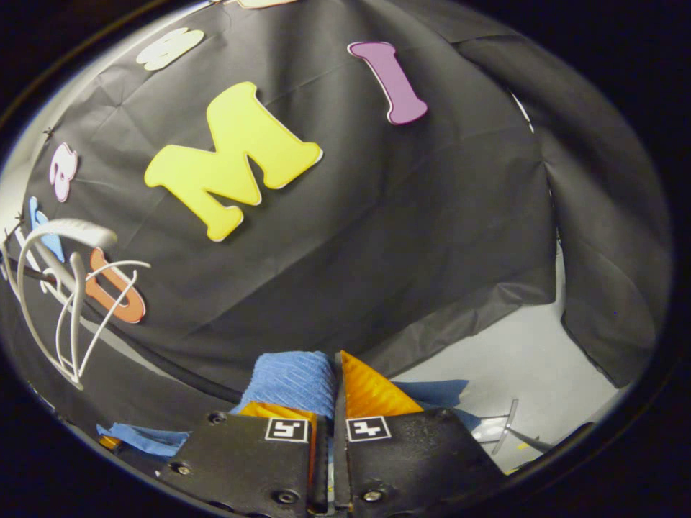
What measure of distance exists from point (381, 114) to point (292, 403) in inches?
23.18

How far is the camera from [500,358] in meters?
0.805

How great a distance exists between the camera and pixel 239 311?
61.3 cm

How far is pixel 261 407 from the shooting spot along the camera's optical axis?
77 mm

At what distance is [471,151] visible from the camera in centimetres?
54.2

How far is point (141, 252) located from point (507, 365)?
4.672 ft

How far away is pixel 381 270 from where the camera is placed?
2.278 ft

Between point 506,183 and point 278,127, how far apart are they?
667 mm

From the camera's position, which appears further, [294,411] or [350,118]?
[350,118]

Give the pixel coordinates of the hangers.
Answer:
(60, 288)

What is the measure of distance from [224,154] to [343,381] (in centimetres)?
51.4

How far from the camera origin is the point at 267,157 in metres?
0.438

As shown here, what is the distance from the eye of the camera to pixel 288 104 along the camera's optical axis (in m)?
0.394

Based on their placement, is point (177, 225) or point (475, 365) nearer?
point (177, 225)

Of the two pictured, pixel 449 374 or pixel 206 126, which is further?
pixel 449 374

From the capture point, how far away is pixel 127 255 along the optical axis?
46.4 cm

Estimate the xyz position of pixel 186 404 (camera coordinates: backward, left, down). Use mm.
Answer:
(-589, 606, 633)

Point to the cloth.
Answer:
[294, 378]

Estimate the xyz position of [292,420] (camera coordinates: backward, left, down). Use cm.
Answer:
(-6.4, 1.7, 6.5)
